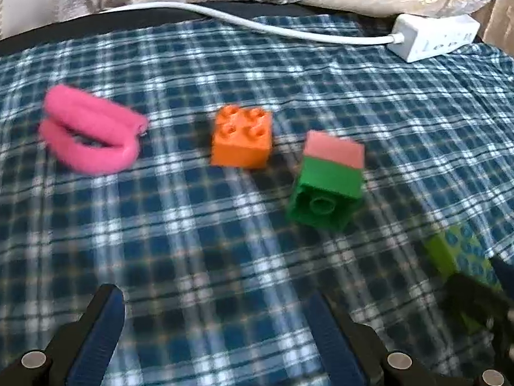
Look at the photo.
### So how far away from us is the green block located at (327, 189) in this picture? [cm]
Looks like 15.6cm.

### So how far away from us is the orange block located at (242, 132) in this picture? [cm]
Looks like 19.1cm.

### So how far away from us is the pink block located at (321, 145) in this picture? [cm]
Looks like 17.1cm.

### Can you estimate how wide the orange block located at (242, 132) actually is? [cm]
My estimate is 3.2cm.

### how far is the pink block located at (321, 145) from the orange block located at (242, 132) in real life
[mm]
approx 45mm

